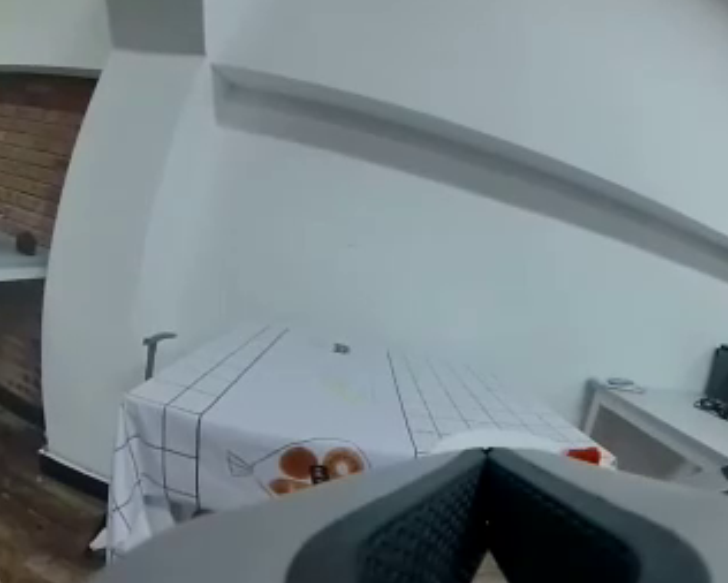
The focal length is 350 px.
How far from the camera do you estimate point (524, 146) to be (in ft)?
3.105

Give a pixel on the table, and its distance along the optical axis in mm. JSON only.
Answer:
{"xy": [337, 390], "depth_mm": 659}

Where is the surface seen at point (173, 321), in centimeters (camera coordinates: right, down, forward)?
(-65.0, 9.9, 121.4)

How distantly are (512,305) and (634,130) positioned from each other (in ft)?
2.625

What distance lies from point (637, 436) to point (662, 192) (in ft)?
3.249

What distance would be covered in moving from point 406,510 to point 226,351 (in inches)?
28.73

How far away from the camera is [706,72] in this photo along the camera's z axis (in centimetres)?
85.4

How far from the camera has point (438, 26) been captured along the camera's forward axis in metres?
0.934

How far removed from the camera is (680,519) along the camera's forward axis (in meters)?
0.044

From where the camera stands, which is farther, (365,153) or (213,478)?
(365,153)

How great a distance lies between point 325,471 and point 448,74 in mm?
1061

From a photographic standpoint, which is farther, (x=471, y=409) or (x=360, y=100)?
(x=360, y=100)

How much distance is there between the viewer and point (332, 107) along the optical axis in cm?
111.6

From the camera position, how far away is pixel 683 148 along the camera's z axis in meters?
0.897

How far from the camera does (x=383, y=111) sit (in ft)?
3.405

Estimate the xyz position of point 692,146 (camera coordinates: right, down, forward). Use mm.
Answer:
(1234, -604, 891)

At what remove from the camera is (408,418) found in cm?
58.1

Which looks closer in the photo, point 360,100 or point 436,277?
point 360,100
